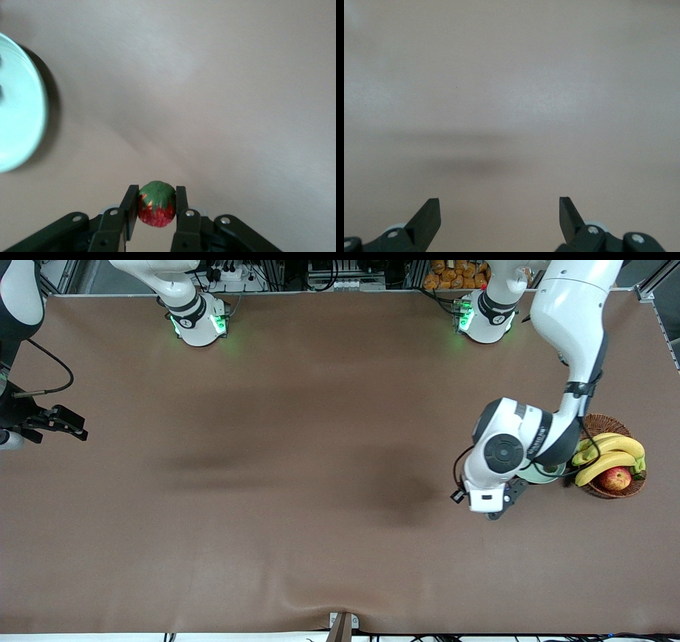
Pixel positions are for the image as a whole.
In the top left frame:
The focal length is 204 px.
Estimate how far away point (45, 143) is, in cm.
29.9
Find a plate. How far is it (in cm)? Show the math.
Pixel: (18, 105)
Edge pixels: (23, 51), (23, 162)
Span in pixels = 162 − 51 = 111 px
True span ≈ 15.1 cm
Distance = focal length × true span ÷ span in pixels = 204 × 15.1 ÷ 111 = 27.8 cm
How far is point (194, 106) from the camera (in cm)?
25.7
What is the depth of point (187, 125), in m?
0.26
